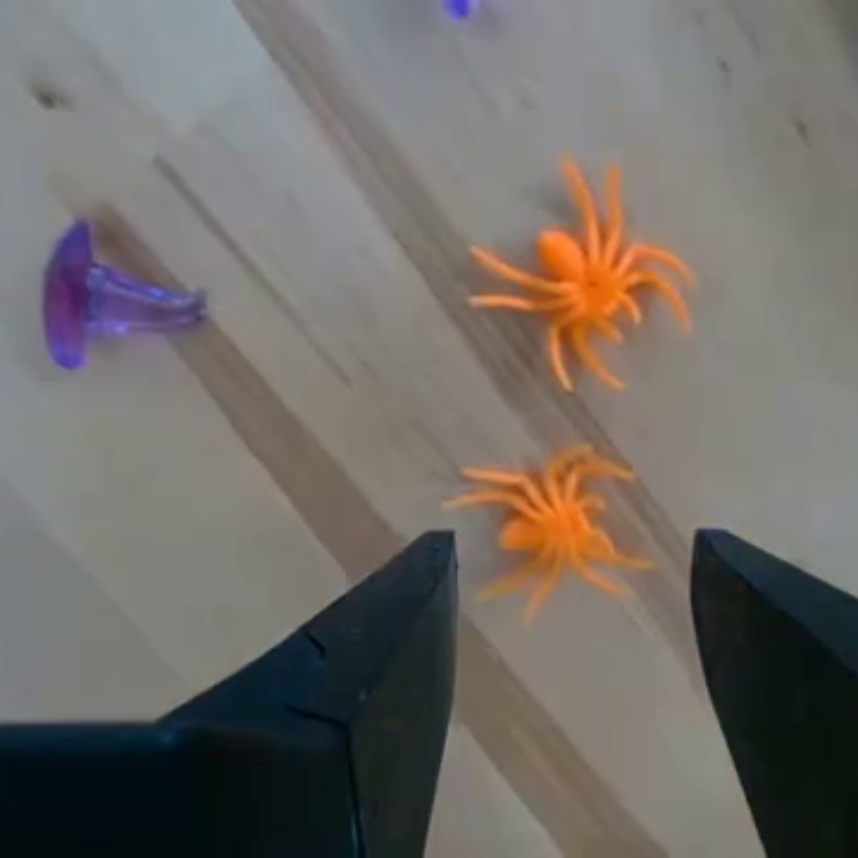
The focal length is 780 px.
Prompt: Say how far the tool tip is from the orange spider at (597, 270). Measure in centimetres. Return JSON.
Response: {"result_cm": 4.5}

